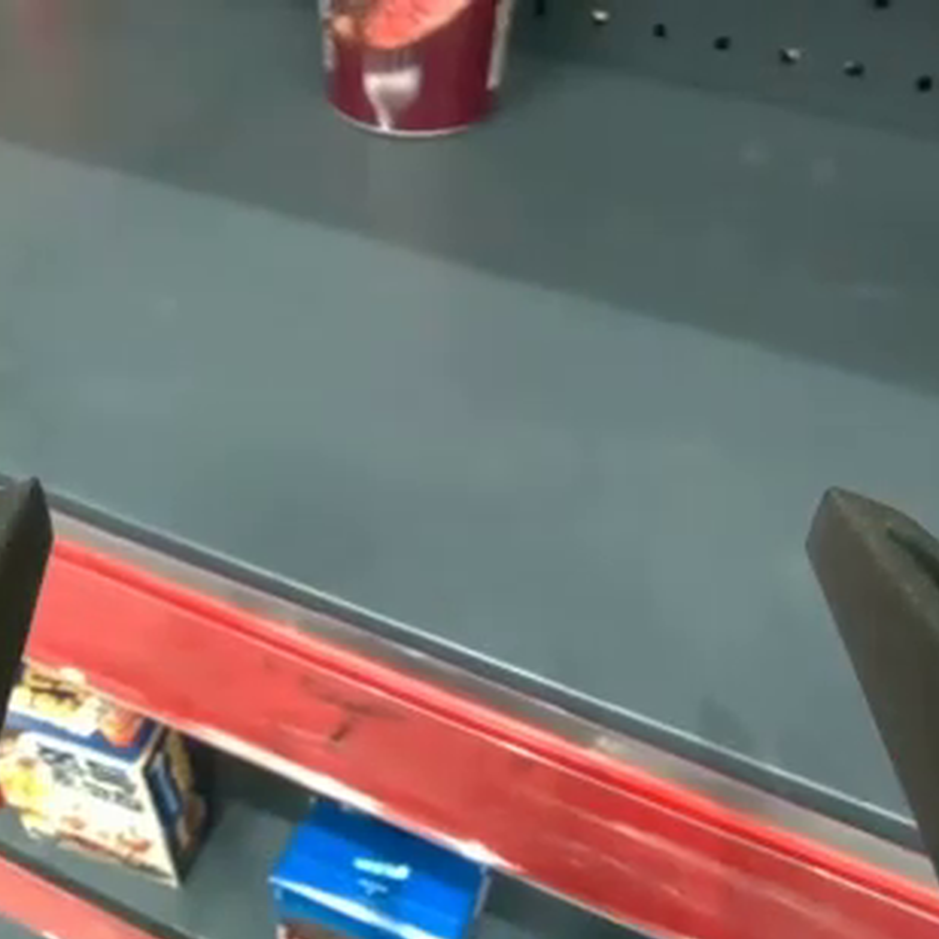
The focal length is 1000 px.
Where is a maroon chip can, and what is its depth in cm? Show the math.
Position in the image: (414, 50)
Endpoints: (326, 68), (502, 68)
Apparent size = 502 - 326 = 176 px
Real size ≈ 7.0 cm
Distance from the camera = focal length * real size / apparent size = 1000 * 7.0 / 176 = 39.8 cm
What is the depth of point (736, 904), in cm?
24.0
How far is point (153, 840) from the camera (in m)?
0.559
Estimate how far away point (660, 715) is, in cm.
23.8
